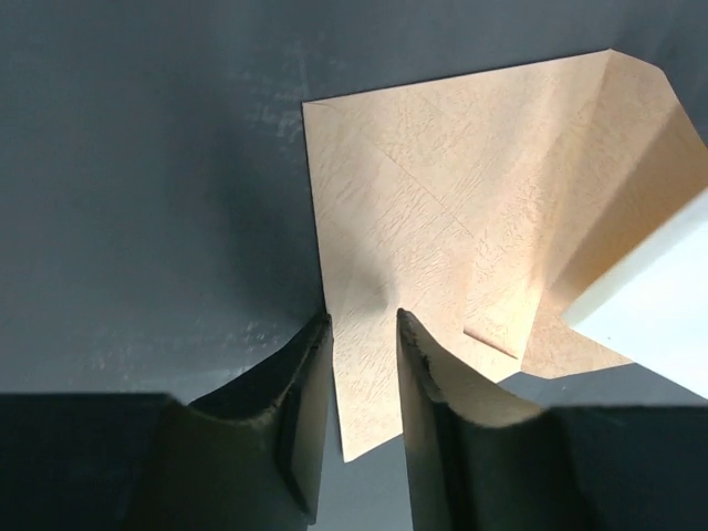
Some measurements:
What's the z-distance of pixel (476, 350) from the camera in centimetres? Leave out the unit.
20.5

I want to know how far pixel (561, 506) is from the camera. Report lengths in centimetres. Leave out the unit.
3.1

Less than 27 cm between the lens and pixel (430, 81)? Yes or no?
yes

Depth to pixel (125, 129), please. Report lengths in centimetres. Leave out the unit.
9.2

